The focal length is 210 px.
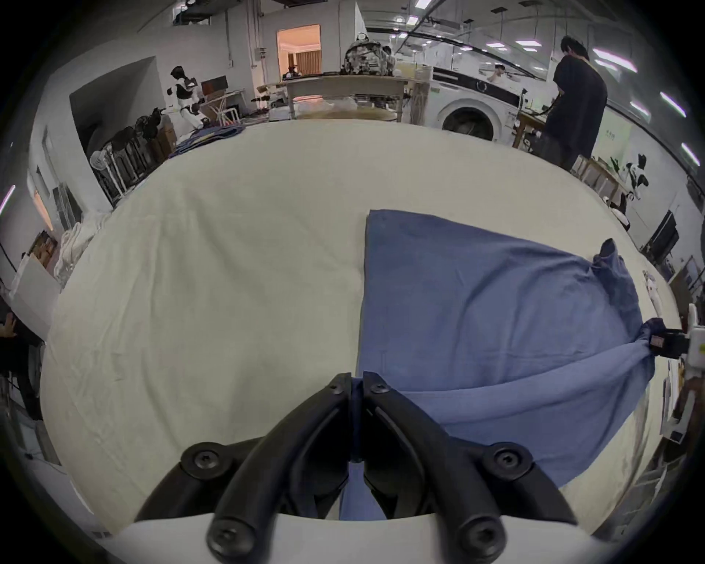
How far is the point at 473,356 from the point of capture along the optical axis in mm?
153

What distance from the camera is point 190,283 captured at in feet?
0.605

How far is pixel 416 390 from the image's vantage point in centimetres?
14.2

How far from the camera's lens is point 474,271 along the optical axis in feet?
0.644

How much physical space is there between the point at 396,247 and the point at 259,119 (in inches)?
185.81

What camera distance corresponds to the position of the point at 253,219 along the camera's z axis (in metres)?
0.242

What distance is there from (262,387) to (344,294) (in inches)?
4.16

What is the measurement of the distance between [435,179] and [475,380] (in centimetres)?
32.2

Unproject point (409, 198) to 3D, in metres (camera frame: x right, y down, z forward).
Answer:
(0.082, -0.120, 0.278)

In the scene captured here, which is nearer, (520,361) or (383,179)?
(520,361)

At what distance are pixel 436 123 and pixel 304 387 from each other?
1.402 m

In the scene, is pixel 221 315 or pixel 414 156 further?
pixel 414 156

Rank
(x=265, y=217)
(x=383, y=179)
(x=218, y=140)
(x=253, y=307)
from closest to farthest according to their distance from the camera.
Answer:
(x=253, y=307)
(x=265, y=217)
(x=383, y=179)
(x=218, y=140)

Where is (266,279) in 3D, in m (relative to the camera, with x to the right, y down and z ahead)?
(-0.084, -0.003, 0.192)

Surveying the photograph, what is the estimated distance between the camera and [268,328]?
16.5 centimetres

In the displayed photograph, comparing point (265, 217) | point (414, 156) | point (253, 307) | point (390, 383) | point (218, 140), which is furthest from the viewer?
point (218, 140)

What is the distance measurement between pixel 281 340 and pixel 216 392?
0.073m

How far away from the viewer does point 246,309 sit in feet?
0.568

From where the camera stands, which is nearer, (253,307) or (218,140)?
(253,307)

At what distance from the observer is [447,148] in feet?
1.431

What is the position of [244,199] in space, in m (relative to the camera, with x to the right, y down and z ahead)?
(-0.162, -0.124, 0.270)

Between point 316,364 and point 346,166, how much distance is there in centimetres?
32.3

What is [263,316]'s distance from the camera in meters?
0.171
